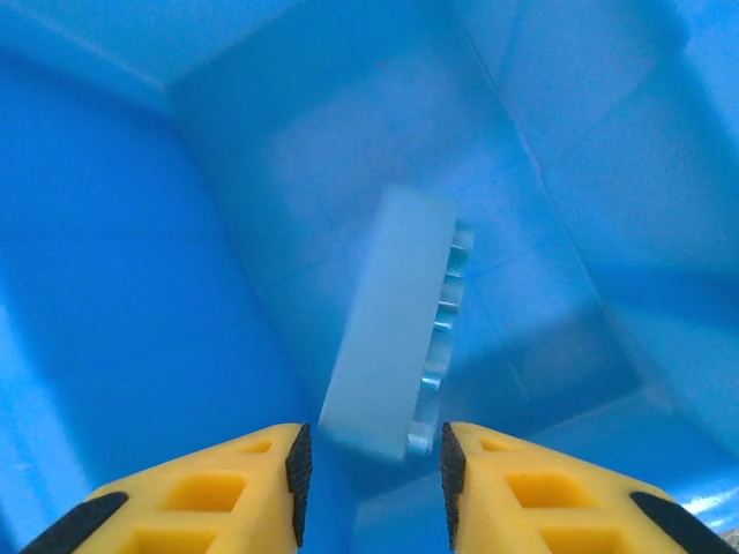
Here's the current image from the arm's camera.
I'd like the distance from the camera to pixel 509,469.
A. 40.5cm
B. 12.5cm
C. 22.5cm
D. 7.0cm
D.
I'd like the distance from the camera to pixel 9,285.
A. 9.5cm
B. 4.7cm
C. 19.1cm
A.
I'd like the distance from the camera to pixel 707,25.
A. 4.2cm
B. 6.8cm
B.
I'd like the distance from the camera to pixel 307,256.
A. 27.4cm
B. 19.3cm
B.
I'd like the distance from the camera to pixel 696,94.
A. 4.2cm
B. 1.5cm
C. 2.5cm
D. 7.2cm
D.
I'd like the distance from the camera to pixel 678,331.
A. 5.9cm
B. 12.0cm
B.
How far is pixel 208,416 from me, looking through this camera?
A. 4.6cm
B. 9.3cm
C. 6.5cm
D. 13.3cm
D.
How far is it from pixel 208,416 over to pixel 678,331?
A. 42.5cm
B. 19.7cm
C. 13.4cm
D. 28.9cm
C.
